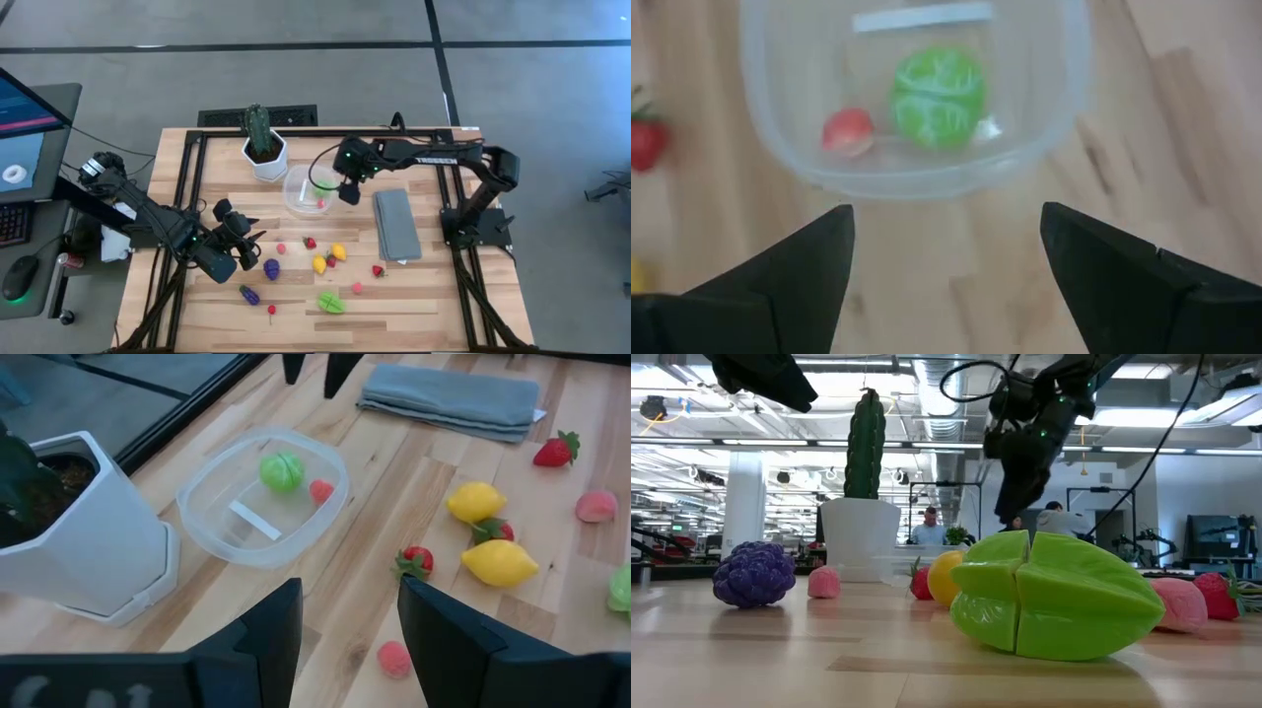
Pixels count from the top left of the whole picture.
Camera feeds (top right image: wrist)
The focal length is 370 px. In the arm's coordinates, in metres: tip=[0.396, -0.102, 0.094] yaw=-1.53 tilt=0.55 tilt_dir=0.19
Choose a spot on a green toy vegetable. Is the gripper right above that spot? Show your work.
Green toy vegetable: at (939, 97)
Spot straight below the gripper: (949, 218)
Error right in the image ~ -0.004 m
Error up in the image ~ 0.056 m
Image right, in the arm's axes = (cos(yaw), sin(yaw)) = (cos(-1.53), sin(-1.53)) = (0.041, -0.999)
Image up, in the arm's axes = (-sin(yaw), cos(yaw)) = (0.999, 0.041)
Move = error right * image right + error up * image up = -0.004 * (0.041, -0.999) + 0.056 * (0.999, 0.041) = (0.056, 0.006) m
Goal = tip + move = (0.396, -0.102) + (0.056, 0.006) = (0.452, -0.096) m
Length of the move = sqrt(0.056**2 + 0.006**2) = 0.056 m
Lined up (within 0.02 m)? 0.056 >= 0.02, so no
